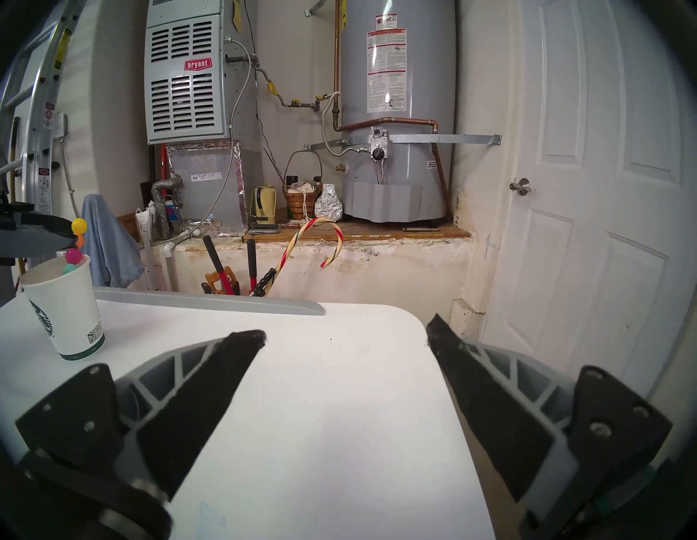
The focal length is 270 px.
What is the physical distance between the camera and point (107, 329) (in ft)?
0.873

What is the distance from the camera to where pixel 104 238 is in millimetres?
832

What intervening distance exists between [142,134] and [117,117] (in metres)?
0.236

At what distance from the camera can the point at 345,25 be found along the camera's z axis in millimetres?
1179

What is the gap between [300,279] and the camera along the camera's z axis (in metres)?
1.284

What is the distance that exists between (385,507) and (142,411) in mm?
140

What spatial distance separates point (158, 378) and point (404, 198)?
1282 millimetres

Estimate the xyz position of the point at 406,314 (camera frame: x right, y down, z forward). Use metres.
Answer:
(0.075, 0.060, 0.316)

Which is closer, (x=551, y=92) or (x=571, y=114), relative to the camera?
(x=571, y=114)

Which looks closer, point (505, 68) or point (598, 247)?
point (598, 247)

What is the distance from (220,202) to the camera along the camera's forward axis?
129.0 centimetres

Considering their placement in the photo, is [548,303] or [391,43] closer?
[548,303]

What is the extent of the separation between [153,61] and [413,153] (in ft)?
3.985

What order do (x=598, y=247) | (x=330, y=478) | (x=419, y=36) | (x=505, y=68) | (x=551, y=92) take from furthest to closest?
(x=419, y=36)
(x=505, y=68)
(x=551, y=92)
(x=598, y=247)
(x=330, y=478)

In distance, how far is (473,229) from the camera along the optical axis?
1.316 m

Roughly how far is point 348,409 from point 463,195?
1.440 m

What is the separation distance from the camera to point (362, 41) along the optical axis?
1.131 meters

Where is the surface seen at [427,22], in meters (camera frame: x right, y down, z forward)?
(0.387, -1.125, 1.041)

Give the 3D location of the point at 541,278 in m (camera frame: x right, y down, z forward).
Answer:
(0.750, 0.054, 0.925)

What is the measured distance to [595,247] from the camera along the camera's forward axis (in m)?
0.688

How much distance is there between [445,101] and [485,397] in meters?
1.504

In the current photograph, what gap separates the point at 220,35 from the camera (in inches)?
34.79

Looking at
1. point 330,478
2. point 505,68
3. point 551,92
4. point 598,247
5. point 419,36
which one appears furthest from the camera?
point 419,36
